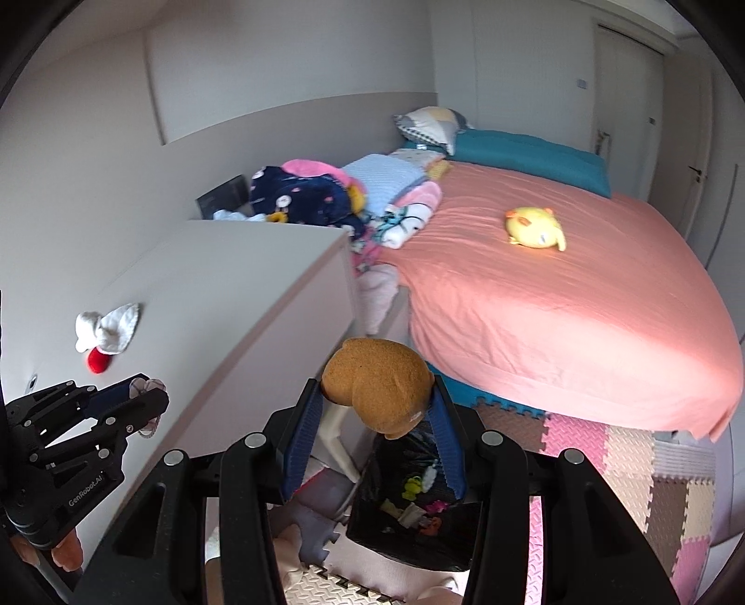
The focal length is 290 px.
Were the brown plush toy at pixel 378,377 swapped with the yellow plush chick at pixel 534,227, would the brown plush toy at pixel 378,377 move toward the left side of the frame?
no

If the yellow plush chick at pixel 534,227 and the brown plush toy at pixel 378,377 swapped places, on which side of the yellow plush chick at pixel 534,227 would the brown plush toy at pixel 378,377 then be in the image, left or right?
right

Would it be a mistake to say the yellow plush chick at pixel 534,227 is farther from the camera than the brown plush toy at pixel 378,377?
no

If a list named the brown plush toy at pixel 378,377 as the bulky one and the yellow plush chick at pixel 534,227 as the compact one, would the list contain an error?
yes

